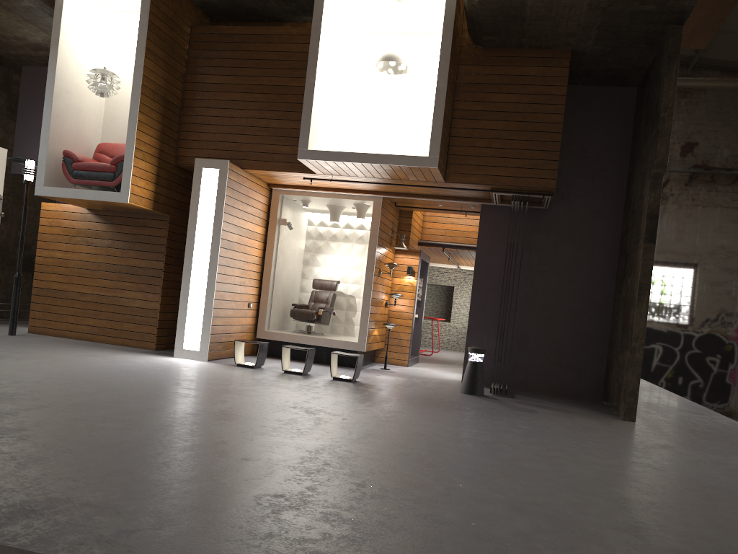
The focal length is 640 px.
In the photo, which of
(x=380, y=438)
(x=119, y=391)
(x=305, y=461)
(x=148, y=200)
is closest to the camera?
(x=305, y=461)

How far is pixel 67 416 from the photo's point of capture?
5007 millimetres

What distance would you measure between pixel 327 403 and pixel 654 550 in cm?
415

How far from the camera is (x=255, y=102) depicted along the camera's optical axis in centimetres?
1016

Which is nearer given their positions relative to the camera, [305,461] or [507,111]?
[305,461]

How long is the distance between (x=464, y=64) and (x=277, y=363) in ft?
18.0

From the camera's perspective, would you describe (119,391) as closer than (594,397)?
Yes

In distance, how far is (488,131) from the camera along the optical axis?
30.7ft

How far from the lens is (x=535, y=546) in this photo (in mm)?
3258

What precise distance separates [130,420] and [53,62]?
23.2 ft

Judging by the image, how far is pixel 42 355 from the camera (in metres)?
8.33

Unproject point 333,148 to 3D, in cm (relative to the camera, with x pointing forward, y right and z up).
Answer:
(1012, -57, 255)

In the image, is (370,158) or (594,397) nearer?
(370,158)

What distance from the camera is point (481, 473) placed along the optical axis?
4657 mm

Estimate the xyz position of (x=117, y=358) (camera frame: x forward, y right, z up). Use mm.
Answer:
(8959, -3535, -690)

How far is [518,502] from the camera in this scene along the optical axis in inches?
158

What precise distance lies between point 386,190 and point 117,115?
470 cm

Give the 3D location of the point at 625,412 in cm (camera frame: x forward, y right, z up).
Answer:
(831, 335, -135)

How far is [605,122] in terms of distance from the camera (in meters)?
10.3

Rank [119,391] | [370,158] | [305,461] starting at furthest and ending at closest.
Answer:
[370,158] → [119,391] → [305,461]

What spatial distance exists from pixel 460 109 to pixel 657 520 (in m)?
6.96

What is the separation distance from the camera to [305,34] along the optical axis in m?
10.0

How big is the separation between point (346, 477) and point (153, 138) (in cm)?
743
